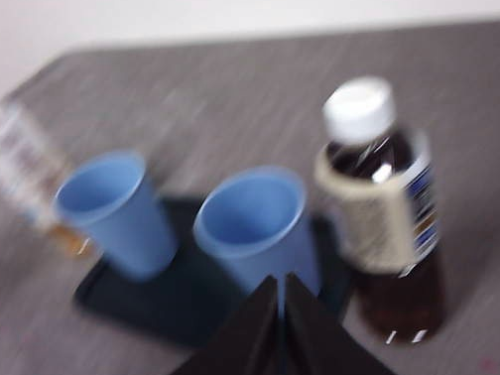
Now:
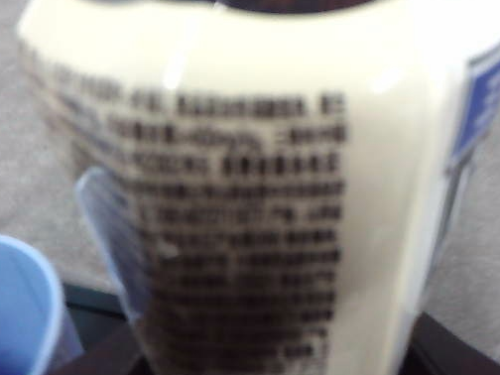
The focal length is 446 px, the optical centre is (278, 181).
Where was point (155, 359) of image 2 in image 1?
on the gripper
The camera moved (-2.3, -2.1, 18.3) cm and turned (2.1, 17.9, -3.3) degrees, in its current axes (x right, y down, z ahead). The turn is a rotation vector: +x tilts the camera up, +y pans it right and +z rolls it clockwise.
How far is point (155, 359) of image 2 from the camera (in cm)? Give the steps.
In image 1: it moves with the camera, so can't triangulate
Depth ~ 7.3 cm
